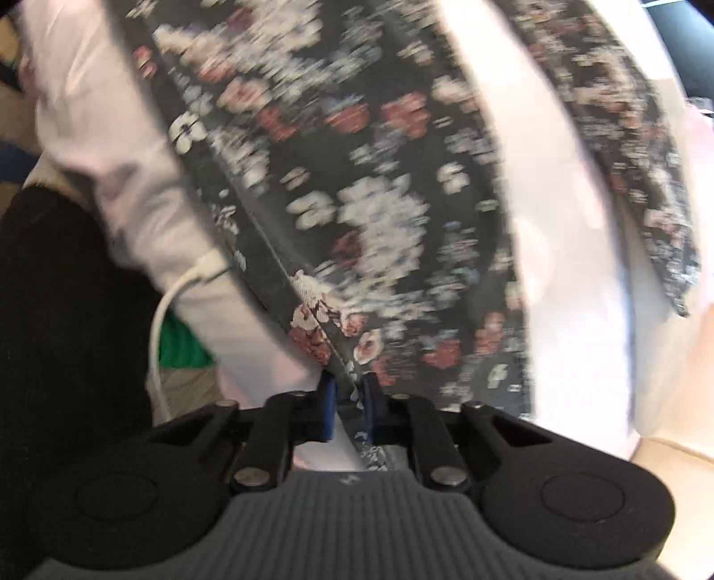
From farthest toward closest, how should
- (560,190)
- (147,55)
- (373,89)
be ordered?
(560,190) → (373,89) → (147,55)

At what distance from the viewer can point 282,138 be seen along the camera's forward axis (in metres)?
0.144

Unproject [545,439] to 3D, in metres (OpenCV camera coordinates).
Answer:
(0.046, 0.032, 0.066)

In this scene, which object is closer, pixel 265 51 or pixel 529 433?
pixel 529 433

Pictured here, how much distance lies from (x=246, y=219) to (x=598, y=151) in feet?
1.100

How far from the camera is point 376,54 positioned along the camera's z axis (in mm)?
150

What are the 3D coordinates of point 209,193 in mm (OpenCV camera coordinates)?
(-64, -49, 135)

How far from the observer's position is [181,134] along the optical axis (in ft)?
0.410

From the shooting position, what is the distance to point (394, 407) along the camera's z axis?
96 millimetres

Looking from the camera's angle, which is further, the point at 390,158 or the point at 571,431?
the point at 571,431

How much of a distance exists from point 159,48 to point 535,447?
20.8 centimetres

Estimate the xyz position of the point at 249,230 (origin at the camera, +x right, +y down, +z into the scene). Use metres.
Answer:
(-0.046, -0.032, 0.143)

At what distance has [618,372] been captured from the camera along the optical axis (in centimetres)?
31.2

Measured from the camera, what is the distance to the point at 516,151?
7.79 inches

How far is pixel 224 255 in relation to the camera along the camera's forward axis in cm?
14.5

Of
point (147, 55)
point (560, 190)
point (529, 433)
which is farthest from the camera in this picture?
point (560, 190)

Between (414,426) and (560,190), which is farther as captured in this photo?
(560,190)

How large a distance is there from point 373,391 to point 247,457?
5.5 cm

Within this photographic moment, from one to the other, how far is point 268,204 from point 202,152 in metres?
0.040

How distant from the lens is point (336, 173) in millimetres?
157

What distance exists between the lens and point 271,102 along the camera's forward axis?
0.138 metres

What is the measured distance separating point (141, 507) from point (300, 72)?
0.179m

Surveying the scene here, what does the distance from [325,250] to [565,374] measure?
244 millimetres
